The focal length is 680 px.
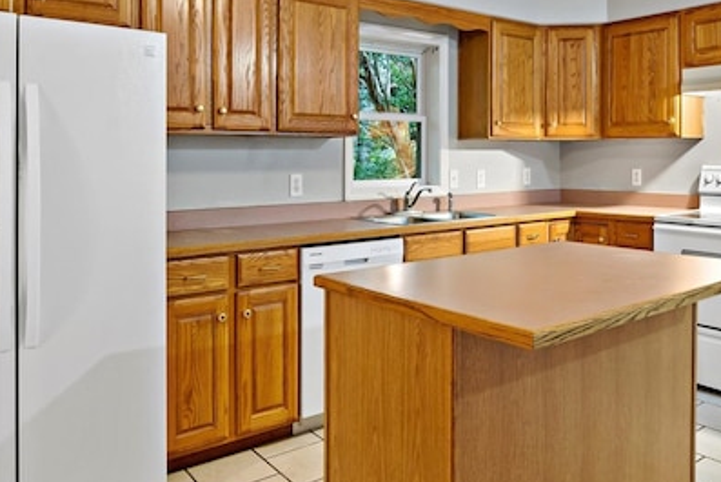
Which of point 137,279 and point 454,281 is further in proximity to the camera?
point 137,279

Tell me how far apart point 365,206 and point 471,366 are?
8.00 feet

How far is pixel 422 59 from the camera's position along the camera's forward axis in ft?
14.3

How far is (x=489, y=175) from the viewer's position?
457cm

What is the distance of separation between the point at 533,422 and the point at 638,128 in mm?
2987

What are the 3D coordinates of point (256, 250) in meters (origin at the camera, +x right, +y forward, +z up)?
(-0.43, 2.92, -0.03)

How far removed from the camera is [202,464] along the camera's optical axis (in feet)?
9.54

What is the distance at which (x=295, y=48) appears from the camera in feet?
10.8

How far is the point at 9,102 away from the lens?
212 cm

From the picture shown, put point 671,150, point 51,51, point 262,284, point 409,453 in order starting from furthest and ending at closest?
point 671,150 → point 262,284 → point 51,51 → point 409,453

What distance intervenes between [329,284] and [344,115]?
5.80 ft

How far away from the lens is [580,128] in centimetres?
439

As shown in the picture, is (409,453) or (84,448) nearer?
(409,453)

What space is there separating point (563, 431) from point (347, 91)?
7.14 feet

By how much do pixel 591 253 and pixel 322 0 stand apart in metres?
1.90

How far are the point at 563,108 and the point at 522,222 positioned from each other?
1.02 m

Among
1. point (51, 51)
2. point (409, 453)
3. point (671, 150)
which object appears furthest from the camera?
point (671, 150)

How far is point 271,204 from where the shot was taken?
359cm

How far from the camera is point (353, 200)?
3.92 m

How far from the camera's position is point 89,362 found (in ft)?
7.71

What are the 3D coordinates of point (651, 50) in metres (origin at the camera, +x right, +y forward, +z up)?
(1.80, 4.06, 1.18)

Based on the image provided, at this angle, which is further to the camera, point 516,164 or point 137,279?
point 516,164

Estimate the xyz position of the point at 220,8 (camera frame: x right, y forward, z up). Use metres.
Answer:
(-0.62, 3.04, 1.04)
